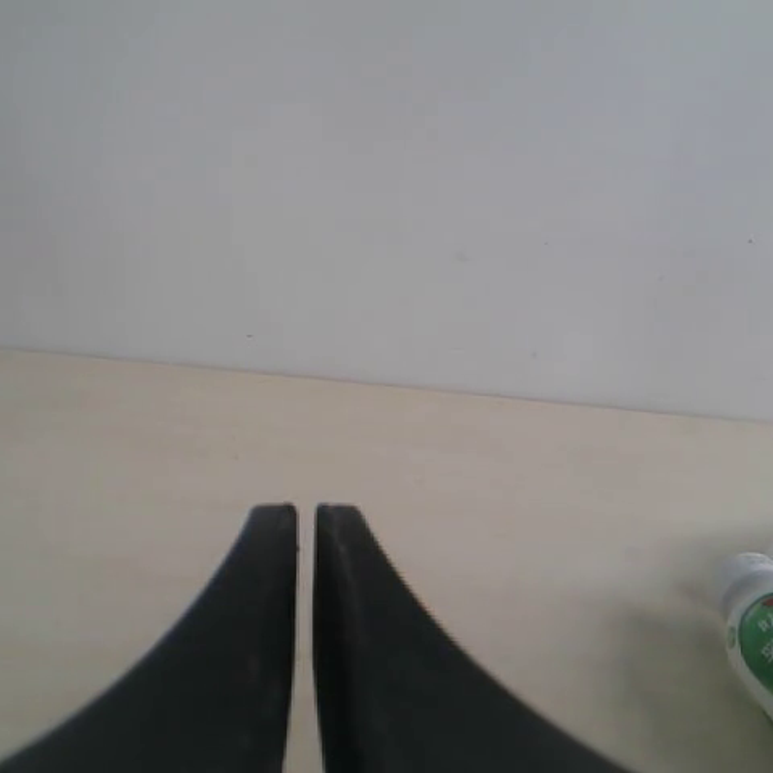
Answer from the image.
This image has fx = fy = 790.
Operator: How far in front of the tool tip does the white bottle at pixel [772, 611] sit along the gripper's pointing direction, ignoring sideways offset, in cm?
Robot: 21 centimetres
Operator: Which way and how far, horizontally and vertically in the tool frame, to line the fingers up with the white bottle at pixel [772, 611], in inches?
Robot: 9 inches to the right and 7 inches down
